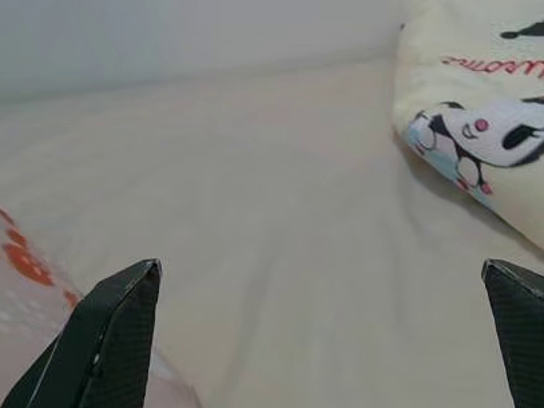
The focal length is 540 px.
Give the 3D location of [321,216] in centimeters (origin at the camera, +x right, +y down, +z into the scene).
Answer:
(4.5, 1.1, 49.8)

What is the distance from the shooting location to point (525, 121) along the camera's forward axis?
40.4 centimetres

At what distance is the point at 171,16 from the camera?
2.783 ft

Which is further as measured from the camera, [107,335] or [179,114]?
[179,114]

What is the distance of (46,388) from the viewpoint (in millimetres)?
73

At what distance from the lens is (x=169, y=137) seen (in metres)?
0.745

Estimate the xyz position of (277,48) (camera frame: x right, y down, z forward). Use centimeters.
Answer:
(0.8, -24.4, 85.2)

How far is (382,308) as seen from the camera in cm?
39.1

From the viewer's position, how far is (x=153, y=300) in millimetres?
108

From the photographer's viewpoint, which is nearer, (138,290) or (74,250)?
(138,290)

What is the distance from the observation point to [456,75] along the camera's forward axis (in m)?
0.560

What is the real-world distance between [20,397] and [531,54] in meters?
0.617

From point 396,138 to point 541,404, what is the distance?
0.515 meters

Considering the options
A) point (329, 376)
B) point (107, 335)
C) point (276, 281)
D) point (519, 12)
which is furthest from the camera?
point (519, 12)

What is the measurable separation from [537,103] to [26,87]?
85.6 cm

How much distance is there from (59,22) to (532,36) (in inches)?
27.78

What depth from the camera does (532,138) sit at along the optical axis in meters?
0.395

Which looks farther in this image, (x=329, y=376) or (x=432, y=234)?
(x=432, y=234)

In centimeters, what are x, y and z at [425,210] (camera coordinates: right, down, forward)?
(13.6, 0.6, 47.7)

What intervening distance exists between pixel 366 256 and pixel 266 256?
0.086 m

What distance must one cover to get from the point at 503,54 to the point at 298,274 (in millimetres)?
353

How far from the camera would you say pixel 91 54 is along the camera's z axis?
0.903 m

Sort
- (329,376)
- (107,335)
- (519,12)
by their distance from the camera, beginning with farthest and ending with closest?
(519,12)
(329,376)
(107,335)
